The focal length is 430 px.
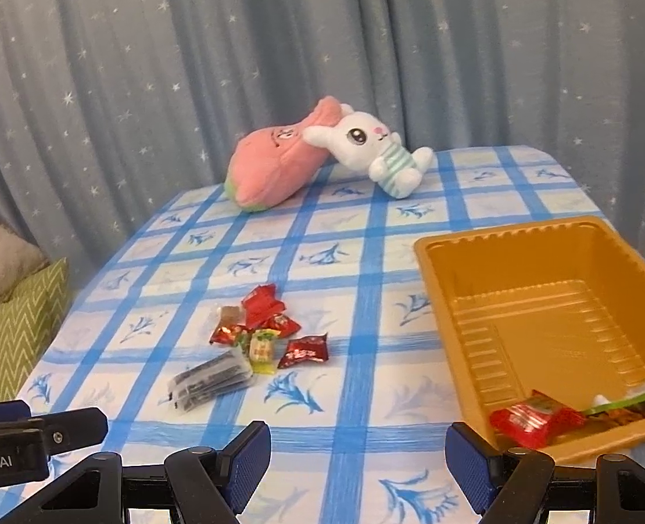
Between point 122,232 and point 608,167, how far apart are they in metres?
1.19

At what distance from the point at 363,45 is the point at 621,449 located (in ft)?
2.51

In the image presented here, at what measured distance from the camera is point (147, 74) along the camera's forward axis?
2.805 ft

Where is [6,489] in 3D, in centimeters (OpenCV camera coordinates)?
(-34.6, 22.0, 32.4)

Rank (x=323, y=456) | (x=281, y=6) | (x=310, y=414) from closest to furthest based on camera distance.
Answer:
(x=323, y=456)
(x=310, y=414)
(x=281, y=6)

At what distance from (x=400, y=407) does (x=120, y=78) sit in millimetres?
931

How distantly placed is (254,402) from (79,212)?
1010mm

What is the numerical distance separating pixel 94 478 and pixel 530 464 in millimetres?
93

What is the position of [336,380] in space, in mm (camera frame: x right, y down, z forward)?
(12, 104, 375)

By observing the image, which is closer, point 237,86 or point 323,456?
point 323,456

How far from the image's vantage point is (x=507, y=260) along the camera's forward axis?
0.41 m

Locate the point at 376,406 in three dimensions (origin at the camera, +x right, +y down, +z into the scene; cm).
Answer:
(4.3, 11.7, 33.8)

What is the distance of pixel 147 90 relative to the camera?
87.8 cm

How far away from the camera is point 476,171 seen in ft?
2.32

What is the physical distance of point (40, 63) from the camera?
82.1 cm

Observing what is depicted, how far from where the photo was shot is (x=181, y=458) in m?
0.09

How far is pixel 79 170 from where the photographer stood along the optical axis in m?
0.97

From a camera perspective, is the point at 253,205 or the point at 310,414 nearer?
the point at 310,414

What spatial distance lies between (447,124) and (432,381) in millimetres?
624

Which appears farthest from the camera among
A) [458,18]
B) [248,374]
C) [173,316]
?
[458,18]

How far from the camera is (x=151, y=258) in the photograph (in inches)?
26.86

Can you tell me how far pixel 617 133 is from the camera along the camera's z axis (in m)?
0.74

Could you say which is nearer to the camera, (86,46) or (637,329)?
(637,329)
